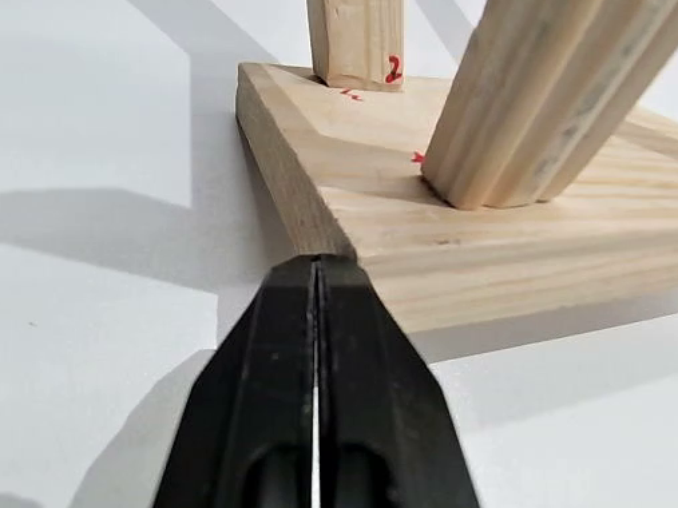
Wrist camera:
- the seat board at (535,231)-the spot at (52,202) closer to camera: The seat board at (535,231).
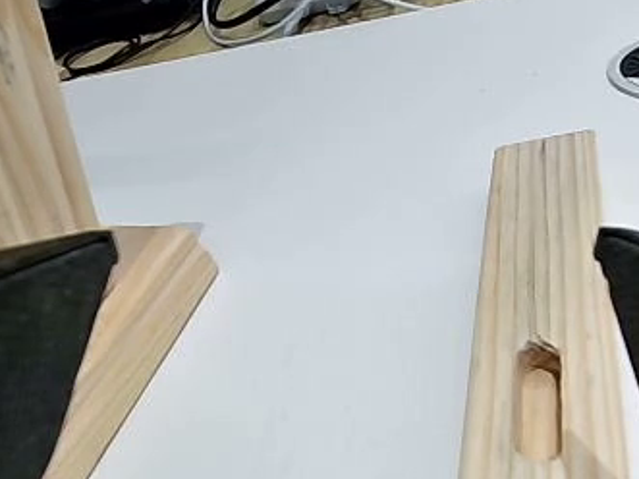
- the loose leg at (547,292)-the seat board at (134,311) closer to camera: The loose leg.
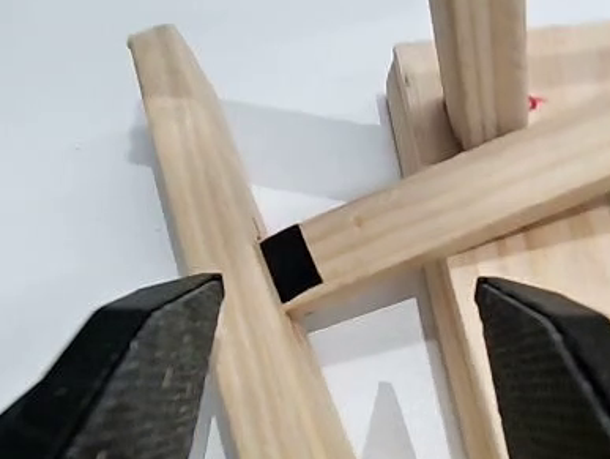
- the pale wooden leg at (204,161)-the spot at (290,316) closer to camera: The spot at (290,316).
